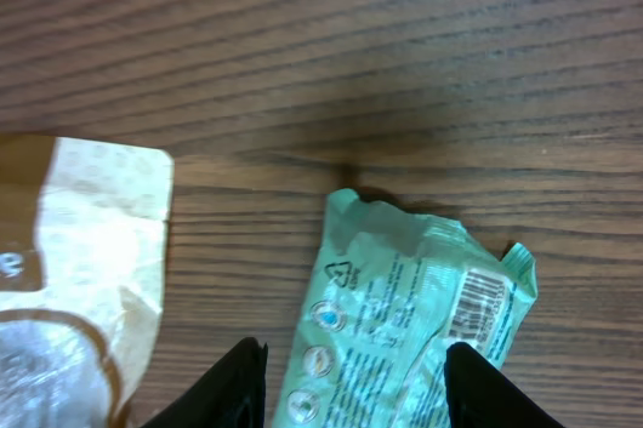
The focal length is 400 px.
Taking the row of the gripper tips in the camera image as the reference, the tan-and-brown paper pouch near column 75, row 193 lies above it.
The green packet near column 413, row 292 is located 3.4 centimetres from the end effector's fingertips.
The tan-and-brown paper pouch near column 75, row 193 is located 13.1 centimetres from the end effector's fingertips.
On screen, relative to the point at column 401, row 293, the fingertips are lower.
